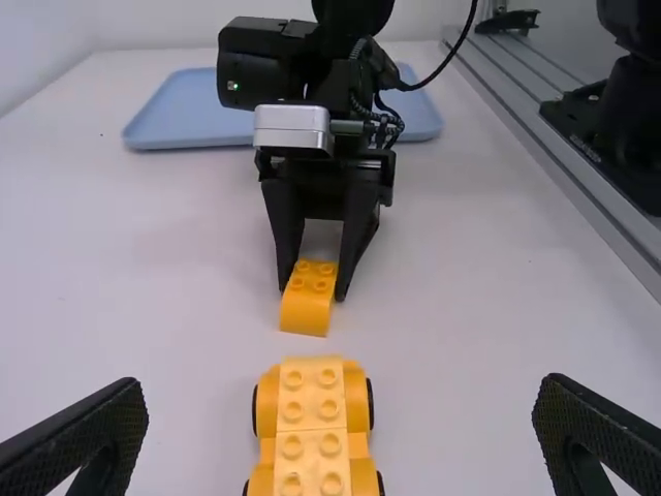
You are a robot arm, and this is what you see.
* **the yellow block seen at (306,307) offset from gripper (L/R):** Left by 2.2 cm.
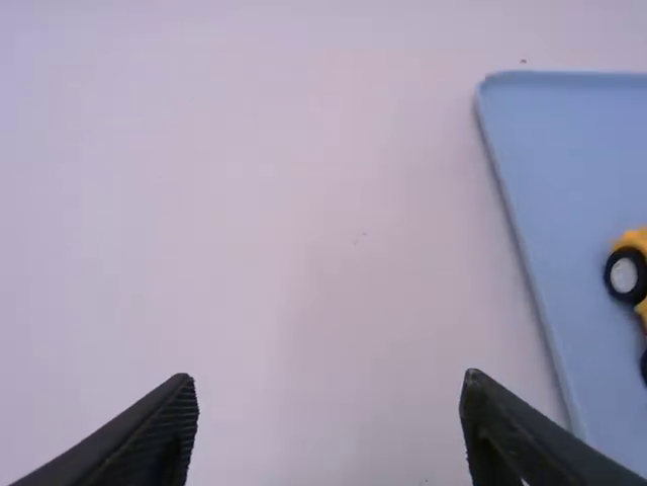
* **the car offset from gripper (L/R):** Right by 15.3 cm.
